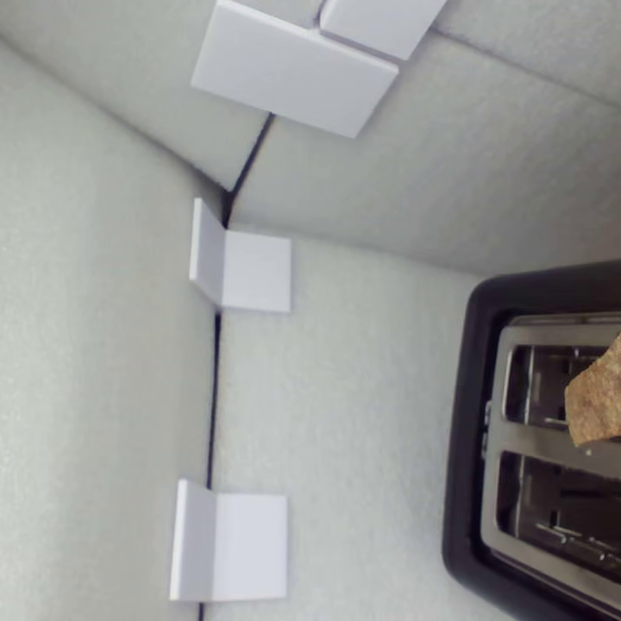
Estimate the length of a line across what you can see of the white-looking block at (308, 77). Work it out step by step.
Physical size ≈ 12.0 cm
Endpoints: (204, 40), (378, 102)
Apparent size = √((378 - 204)² + (102 - 40)²) = 185 px
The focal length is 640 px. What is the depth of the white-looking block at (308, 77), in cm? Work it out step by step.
Distance = focal length · physical size / apparent size = 640 · 12.0 / 185 = 41.5 cm
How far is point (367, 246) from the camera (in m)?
0.618
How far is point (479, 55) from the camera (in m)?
0.418
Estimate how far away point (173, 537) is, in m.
0.421
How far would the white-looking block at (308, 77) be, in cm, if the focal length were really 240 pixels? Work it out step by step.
Distance = focal length · physical size / apparent size = 240 · 12.0 / 185 = 15.6 cm
